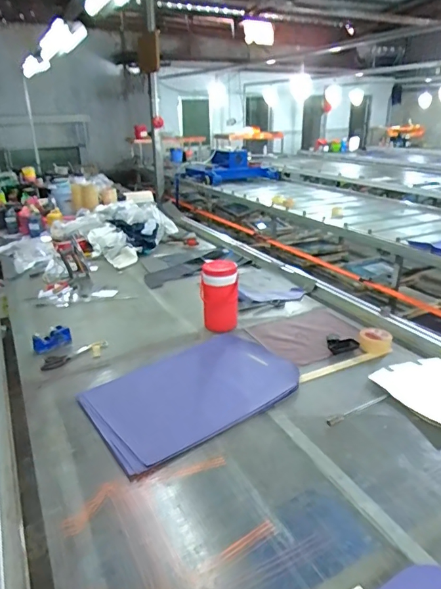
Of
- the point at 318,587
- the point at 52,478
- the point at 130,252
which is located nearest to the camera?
the point at 318,587

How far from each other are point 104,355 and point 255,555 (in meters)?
0.929

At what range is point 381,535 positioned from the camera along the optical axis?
863 millimetres

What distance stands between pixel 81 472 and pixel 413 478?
77.7 cm

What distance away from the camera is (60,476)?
1.023 m

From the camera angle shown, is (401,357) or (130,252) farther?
(130,252)

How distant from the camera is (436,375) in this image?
1.391 m

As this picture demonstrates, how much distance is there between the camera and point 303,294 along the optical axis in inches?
79.21

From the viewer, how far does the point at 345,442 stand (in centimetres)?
110.0

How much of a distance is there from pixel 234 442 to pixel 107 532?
367 mm

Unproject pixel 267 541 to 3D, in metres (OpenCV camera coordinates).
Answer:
(0.092, 0.485, 0.853)

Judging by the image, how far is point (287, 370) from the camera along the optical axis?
140.7 cm

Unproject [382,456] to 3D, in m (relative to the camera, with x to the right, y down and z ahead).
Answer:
(0.395, 0.393, 1.053)

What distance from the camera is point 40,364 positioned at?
1526 mm

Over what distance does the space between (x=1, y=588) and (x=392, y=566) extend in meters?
0.705

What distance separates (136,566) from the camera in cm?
80.6

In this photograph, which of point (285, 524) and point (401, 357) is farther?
point (401, 357)

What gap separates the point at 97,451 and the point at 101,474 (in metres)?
0.076

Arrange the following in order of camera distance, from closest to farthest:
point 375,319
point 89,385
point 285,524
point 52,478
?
point 285,524 < point 52,478 < point 89,385 < point 375,319

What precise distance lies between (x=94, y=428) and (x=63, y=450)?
93 mm

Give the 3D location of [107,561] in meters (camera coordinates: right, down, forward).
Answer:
(-0.213, 0.504, 0.819)

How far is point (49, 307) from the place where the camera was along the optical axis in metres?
2.065

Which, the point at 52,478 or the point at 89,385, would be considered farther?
the point at 89,385
